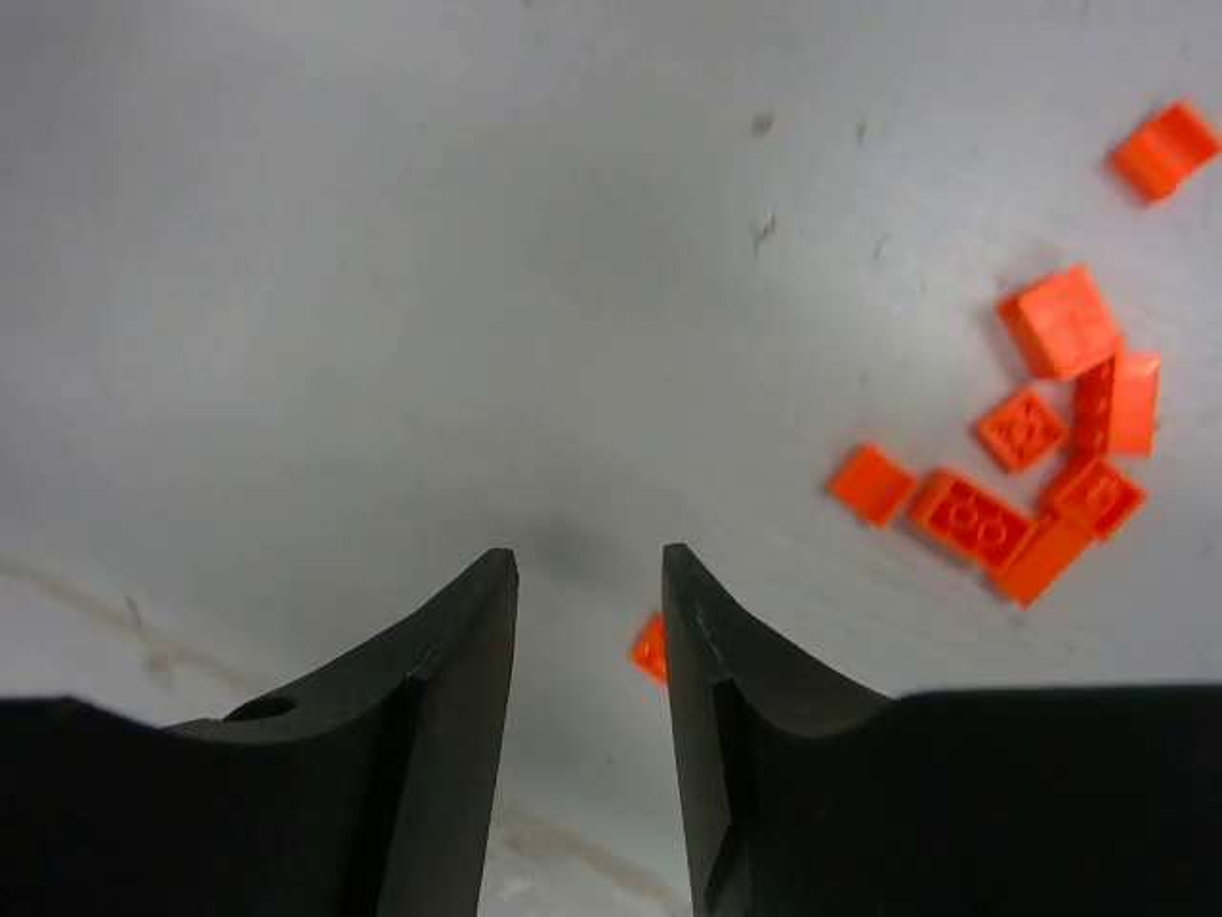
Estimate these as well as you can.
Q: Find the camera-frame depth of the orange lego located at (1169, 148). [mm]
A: ~176 millimetres
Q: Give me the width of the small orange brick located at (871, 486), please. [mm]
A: ~17 millimetres
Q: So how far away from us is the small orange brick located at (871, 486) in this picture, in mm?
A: ~191 millimetres
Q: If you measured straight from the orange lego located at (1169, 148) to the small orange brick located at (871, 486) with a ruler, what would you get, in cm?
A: ~10.4 centimetres
